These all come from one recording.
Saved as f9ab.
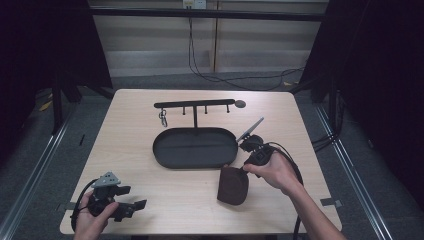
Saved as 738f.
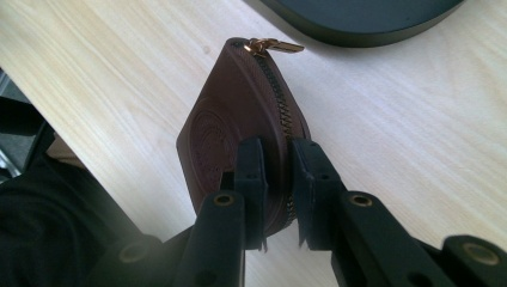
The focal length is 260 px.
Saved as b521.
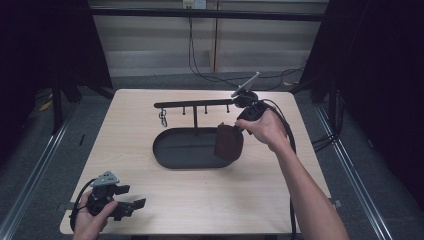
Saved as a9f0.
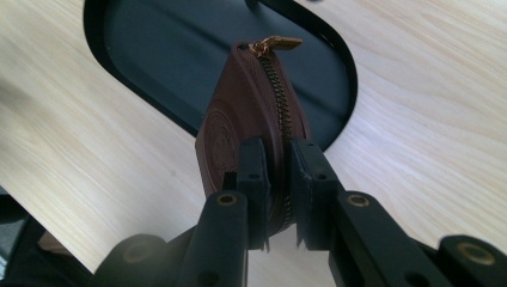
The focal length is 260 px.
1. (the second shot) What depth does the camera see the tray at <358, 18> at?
15.2 cm
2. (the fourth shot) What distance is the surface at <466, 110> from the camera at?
23.4 cm
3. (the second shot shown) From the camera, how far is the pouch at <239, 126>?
13.5 cm
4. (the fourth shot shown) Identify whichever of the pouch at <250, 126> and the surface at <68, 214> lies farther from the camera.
The surface at <68, 214>
